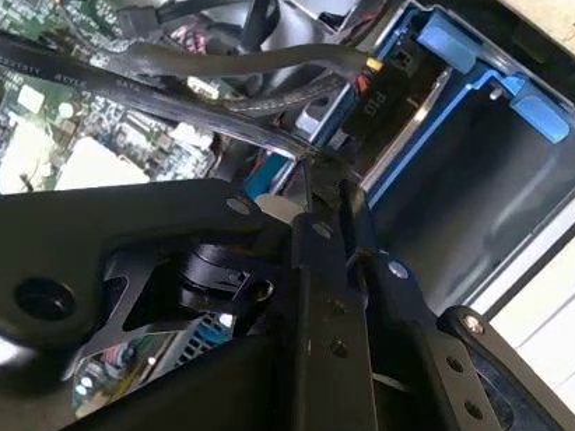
Could you estimate how far pixel (x=224, y=230) is from the camera?
Answer: About 10.2 cm.
Report the depth value at pixel (x=416, y=353).
Answer: About 9.0 cm.
Depth to pixel (x=248, y=223), please.
Answer: About 10.8 cm.
Is pixel (x=340, y=392) or is pixel (x=144, y=266) the farther one from the camera?
Answer: Pixel (x=144, y=266).
distance from pixel (x=416, y=353) to pixel (x=255, y=227)?
Answer: About 3.9 cm.
How far away from the viewer does pixel (x=255, y=227) sit?
Answer: About 10.8 cm.
